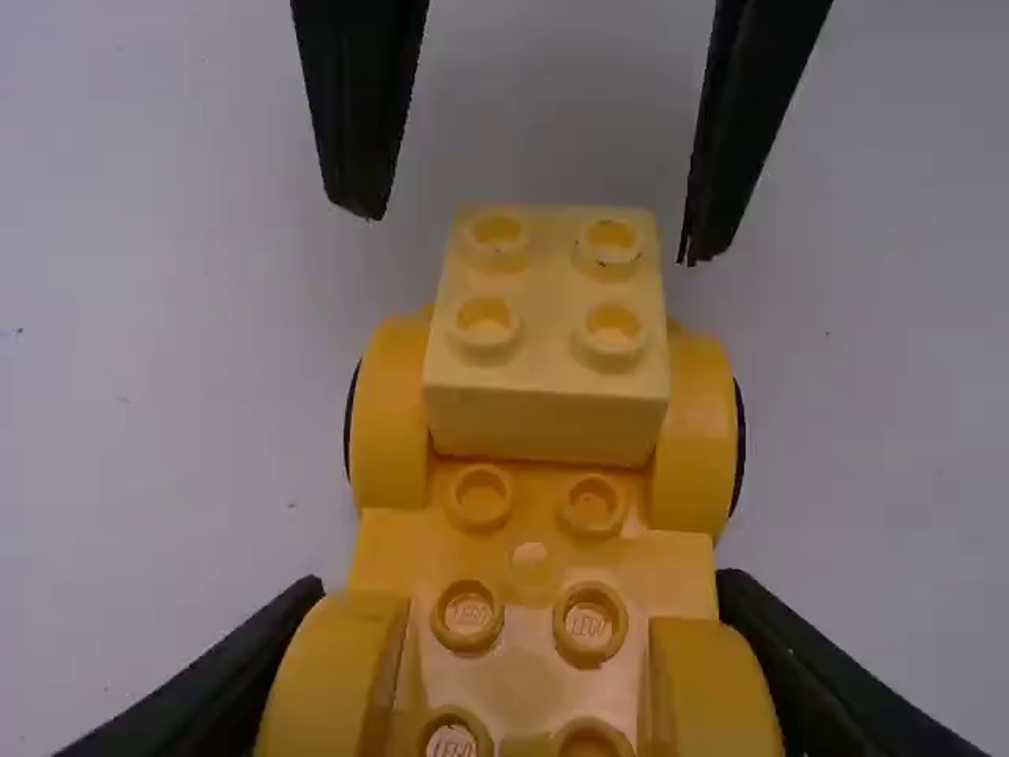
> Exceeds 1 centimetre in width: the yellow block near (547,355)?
yes
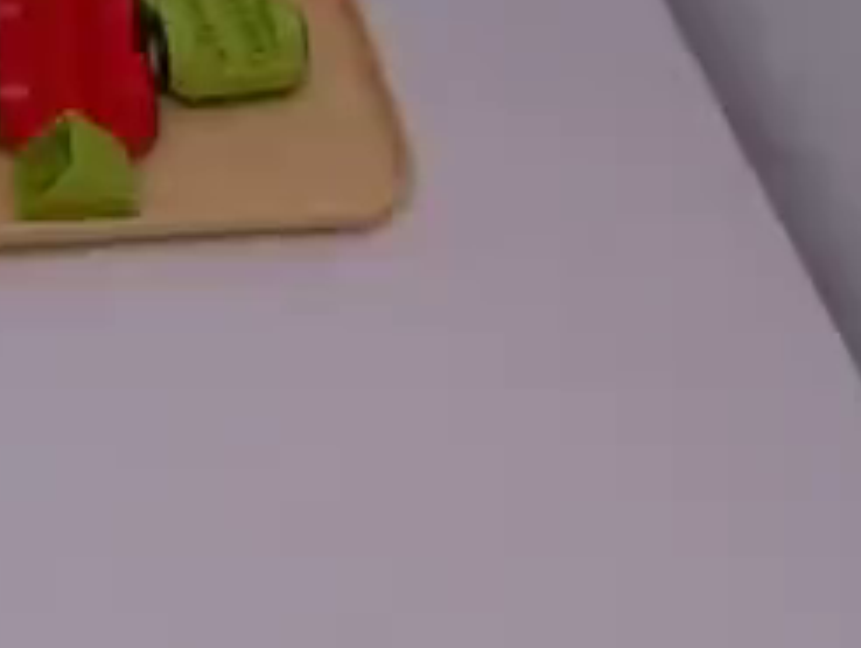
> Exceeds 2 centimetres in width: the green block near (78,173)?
yes
